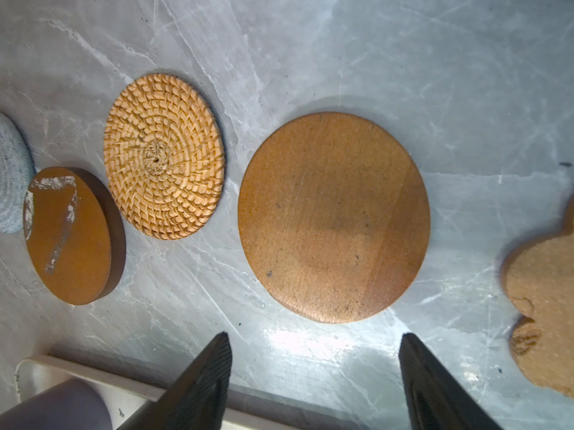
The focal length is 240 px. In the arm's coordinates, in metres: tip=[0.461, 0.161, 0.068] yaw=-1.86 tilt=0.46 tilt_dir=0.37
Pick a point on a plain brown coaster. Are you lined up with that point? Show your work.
Plain brown coaster: at (333, 215)
Going straight down, the gripper lands at: (344, 298)
Gap right in the picture ≈ -0.006 m
Gap up in the picture ≈ 0.044 m
Picture right, in the arm's axes = (cos(yaw), sin(yaw)) = (cos(-1.86), sin(-1.86)) = (-0.285, -0.958)
Picture up, in the arm's axes = (-sin(yaw), cos(yaw)) = (0.958, -0.285)
Move = gap right * picture right + gap up * picture up = -0.006 * (-0.285, -0.958) + 0.044 * (0.958, -0.285) = (0.044, -0.007) m
New position = tip + move = (0.461, 0.161) + (0.044, -0.007) = (0.505, 0.154) m
Distance to move = sqrt(0.044^2 + (-0.007)^2) = 0.045 m
Lined up (within 0.02 m)? 0.045 >= 0.02, so no
